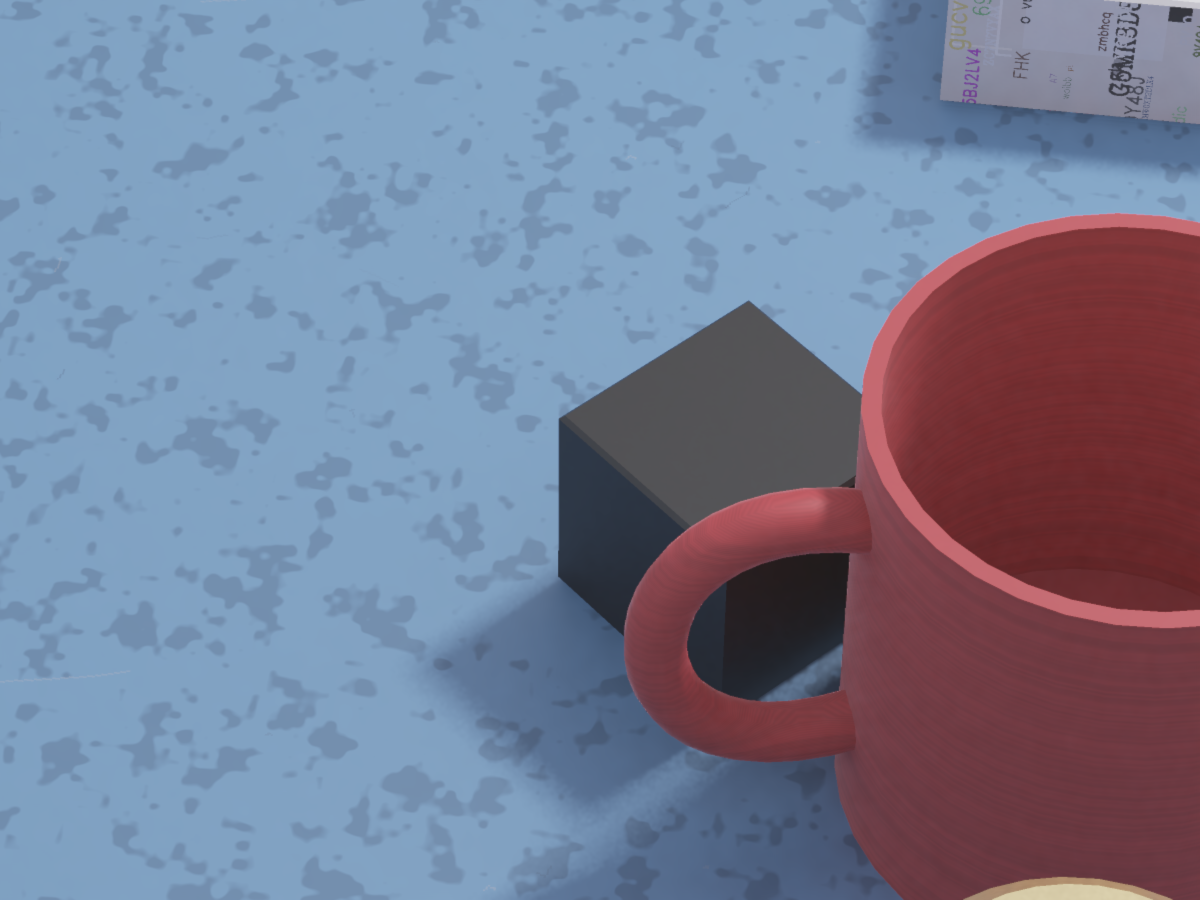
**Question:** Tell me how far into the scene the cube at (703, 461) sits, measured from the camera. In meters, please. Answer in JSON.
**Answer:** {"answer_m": 0.724}

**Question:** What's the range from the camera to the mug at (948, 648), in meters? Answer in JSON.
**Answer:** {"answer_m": 0.665}

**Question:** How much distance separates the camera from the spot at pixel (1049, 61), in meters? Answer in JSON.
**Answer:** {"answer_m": 0.829}

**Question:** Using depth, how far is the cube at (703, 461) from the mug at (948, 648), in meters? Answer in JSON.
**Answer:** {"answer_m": 0.074}

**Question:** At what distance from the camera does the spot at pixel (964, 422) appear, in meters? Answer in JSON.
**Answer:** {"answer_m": 0.720}

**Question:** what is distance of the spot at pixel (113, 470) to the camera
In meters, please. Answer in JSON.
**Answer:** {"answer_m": 0.777}

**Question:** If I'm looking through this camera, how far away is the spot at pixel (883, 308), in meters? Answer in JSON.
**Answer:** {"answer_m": 0.805}

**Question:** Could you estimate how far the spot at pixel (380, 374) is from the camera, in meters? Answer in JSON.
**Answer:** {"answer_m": 0.793}

